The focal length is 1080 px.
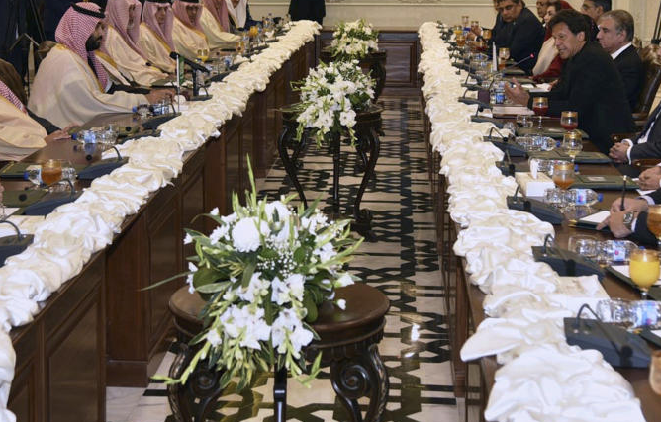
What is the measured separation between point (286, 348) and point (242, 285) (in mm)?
184

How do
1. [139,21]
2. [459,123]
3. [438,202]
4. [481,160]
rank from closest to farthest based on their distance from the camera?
[481,160] < [459,123] < [438,202] < [139,21]

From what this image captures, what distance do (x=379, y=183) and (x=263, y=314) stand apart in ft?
20.0

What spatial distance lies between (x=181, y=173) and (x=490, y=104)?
6.90 feet

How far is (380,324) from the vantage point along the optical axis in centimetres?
287

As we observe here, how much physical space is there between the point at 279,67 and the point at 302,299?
21.3 ft

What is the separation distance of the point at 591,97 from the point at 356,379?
3632 millimetres

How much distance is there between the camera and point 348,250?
8.64 ft

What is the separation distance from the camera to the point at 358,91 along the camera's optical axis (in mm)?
6681

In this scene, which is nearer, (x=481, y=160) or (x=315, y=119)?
(x=481, y=160)

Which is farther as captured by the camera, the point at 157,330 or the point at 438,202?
the point at 438,202

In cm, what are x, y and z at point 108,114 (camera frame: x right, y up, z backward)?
(-132, 58, -641)

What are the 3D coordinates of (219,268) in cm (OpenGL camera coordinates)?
(-26, -13, -255)

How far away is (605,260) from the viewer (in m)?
2.95

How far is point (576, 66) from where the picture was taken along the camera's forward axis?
6.12m

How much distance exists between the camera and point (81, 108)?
6.60 meters

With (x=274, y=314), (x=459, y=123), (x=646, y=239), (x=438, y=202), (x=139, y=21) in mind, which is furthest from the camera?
(x=139, y=21)

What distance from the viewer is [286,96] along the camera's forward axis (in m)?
10.5

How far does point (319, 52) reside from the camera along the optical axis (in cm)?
1417

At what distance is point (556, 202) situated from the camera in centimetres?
357

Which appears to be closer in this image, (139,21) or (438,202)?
(438,202)

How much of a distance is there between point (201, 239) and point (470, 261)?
753 millimetres

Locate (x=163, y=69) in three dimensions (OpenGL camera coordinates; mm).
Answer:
(-1319, 1119, -8521)
